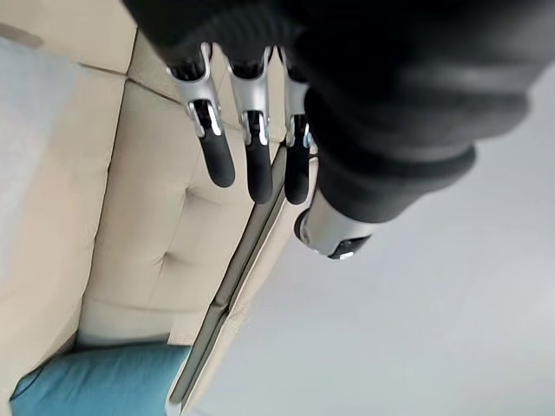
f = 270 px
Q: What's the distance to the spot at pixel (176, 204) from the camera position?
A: 69.1 centimetres
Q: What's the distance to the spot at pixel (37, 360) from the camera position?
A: 68.8 centimetres
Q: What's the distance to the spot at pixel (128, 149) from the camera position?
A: 60.4 centimetres
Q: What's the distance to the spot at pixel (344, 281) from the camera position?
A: 87.9 centimetres
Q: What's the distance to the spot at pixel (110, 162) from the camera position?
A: 61.8 centimetres
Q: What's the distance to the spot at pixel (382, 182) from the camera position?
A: 6.5 centimetres
